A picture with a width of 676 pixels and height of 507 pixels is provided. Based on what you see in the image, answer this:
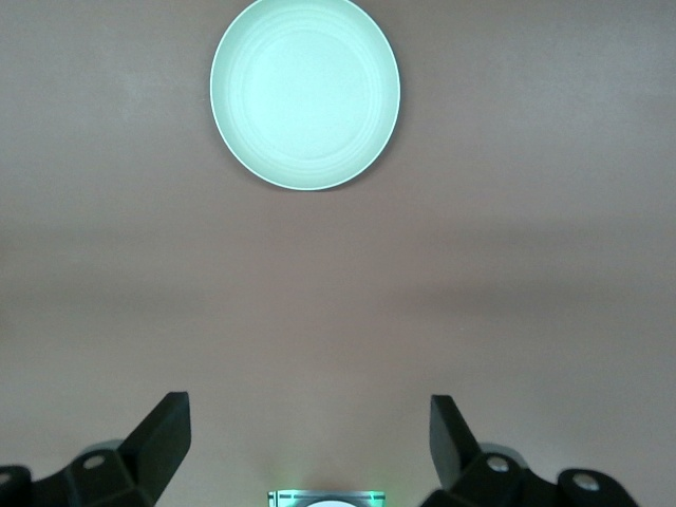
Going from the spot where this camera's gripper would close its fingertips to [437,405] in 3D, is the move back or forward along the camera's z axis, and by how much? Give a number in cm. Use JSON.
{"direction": "back", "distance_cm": 2.6}

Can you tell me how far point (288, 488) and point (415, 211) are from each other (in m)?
0.49

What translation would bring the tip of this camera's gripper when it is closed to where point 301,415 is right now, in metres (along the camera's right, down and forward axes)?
(-0.050, 0.187, 0.463)

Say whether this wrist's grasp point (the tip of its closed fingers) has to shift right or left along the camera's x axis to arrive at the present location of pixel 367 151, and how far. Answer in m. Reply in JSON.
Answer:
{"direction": "right", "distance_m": 0.044}

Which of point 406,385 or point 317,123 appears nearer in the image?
point 317,123

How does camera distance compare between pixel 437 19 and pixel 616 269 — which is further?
pixel 616 269

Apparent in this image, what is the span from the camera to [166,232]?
0.56 m

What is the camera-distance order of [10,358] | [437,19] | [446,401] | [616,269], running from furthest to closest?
[10,358], [616,269], [437,19], [446,401]

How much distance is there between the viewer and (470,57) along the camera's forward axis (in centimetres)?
49.4

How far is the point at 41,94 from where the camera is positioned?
0.51 metres

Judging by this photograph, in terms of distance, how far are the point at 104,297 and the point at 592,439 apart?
0.76 m

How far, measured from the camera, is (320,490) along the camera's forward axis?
661mm

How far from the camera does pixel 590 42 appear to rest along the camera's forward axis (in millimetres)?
488

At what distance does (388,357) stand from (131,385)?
1.284 ft

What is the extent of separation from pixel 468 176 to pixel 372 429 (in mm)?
402

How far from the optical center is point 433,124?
20.28 inches

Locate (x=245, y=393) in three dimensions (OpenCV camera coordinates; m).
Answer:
(-0.145, 0.210, 0.619)

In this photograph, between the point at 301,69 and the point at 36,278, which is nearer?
the point at 301,69

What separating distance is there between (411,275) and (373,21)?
32.0cm

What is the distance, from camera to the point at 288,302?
0.58 metres

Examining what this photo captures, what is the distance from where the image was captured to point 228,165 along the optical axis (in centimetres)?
53.2

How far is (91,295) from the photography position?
580mm

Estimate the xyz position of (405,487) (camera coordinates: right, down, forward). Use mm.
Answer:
(104, 377, 658)

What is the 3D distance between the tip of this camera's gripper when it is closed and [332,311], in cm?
41.9

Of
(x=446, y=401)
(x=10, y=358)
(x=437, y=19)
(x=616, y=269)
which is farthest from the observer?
(x=10, y=358)

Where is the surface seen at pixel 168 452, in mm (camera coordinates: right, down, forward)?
(-56, 64, 131)

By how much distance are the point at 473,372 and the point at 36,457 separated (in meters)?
0.71
